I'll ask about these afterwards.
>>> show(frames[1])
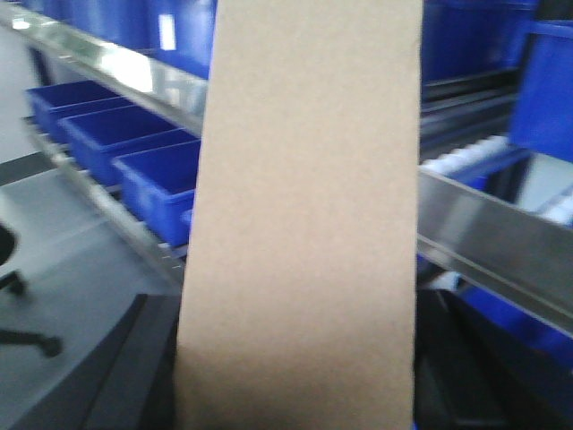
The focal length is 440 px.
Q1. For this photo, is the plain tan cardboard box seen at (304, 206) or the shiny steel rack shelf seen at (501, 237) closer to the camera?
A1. the plain tan cardboard box

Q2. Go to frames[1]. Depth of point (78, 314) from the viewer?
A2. around 149.2 cm

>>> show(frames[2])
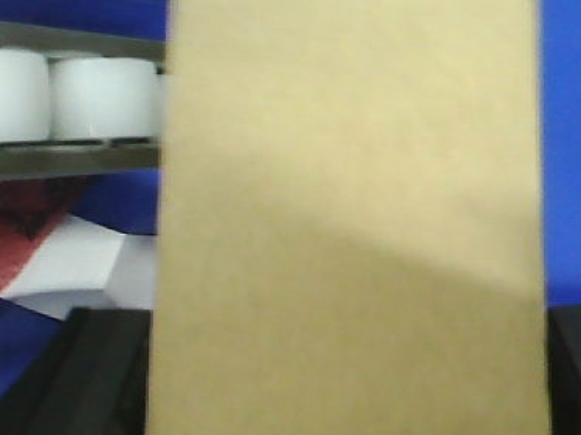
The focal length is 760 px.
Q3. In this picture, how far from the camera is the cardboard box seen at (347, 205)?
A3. around 9.5 cm

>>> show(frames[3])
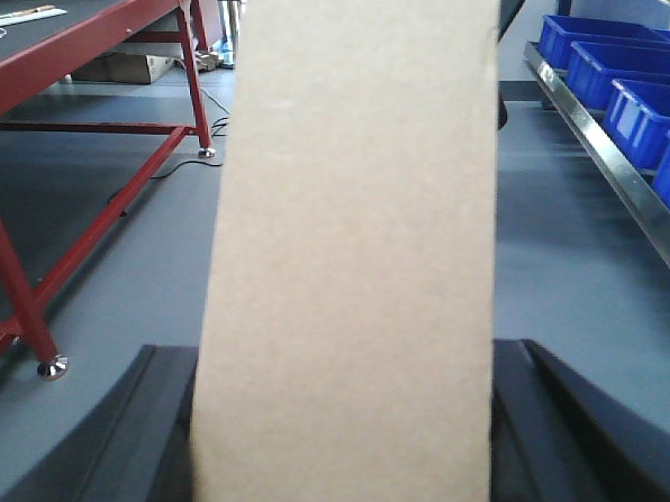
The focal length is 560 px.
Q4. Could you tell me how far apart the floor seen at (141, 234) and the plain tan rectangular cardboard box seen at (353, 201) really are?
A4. around 207.0 cm

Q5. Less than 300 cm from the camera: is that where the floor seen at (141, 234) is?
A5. yes

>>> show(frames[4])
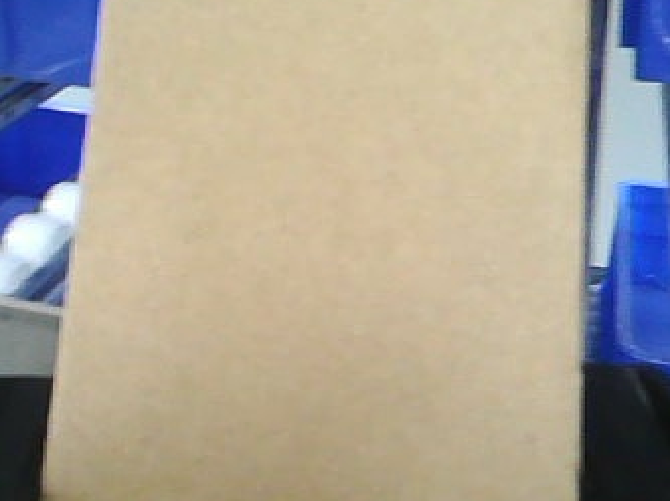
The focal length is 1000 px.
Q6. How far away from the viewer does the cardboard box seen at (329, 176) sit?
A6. around 9.7 cm

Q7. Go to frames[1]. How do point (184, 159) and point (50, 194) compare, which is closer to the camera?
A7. point (184, 159)

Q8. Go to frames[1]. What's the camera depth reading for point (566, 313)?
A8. around 41.5 cm

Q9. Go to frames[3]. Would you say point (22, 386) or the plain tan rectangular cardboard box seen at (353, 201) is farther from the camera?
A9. point (22, 386)

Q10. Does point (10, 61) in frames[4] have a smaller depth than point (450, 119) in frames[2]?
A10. no

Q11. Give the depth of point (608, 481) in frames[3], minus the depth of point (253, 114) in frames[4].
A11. -2.5 cm

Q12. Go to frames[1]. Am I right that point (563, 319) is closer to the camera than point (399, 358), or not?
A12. no

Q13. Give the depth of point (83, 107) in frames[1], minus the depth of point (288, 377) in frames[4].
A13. 167.5 cm

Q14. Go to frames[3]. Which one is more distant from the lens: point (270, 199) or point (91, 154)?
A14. point (91, 154)

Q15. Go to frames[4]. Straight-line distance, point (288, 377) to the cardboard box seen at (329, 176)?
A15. around 2.0 cm

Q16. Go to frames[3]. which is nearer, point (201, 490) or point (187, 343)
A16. point (201, 490)

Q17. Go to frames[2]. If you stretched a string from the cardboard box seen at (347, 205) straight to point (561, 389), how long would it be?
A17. around 3.5 cm

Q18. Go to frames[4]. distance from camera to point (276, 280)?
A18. around 9.6 cm

